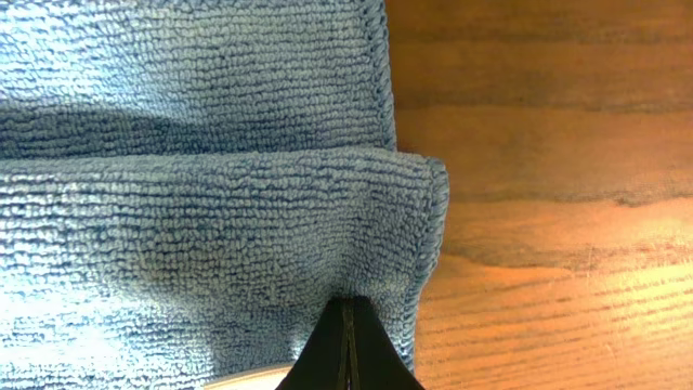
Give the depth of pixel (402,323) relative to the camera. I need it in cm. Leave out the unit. 9.3
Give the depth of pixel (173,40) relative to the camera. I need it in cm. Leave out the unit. 7.0
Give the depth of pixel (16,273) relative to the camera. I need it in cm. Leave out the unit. 7.1
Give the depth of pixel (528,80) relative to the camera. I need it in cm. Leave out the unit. 8.3
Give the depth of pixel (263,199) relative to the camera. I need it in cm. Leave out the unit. 7.4
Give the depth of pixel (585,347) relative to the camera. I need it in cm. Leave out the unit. 11.3
